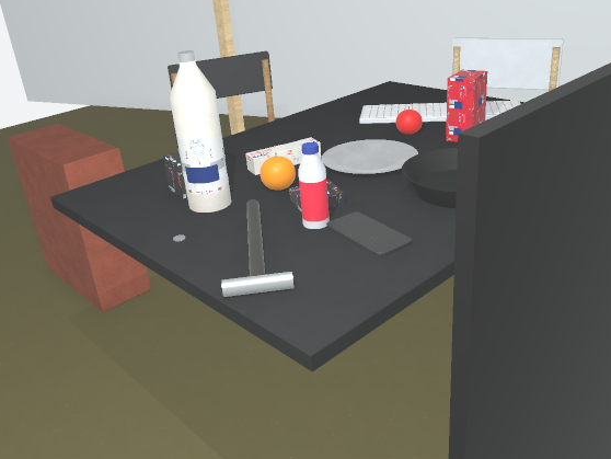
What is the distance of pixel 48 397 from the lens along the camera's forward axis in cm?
205.8

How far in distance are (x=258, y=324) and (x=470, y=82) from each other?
2.747ft

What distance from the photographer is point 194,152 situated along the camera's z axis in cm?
120.7

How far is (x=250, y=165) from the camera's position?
4.718ft

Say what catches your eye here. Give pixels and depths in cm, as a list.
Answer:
- box (175,174): 132.7 cm
- bottle (313,187): 112.2 cm
- plate (368,156): 146.6 cm
- phone (369,233): 110.8 cm

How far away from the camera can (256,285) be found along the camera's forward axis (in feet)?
3.16

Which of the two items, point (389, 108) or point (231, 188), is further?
point (389, 108)

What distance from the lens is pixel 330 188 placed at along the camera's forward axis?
125.6 centimetres

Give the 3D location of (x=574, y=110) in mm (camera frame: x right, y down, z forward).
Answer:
(260, -116, 603)

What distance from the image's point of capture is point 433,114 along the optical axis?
167.0 cm

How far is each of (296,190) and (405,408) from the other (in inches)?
36.53

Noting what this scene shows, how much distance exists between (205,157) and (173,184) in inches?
7.03

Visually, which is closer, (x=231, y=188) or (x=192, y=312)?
(x=231, y=188)

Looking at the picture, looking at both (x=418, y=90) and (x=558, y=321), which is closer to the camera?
(x=558, y=321)

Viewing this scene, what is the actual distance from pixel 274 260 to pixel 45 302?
72.75 inches

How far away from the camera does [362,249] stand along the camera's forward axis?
3.533ft

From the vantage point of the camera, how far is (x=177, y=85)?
3.828 ft

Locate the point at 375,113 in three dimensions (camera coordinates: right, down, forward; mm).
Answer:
(192, -320, 1721)
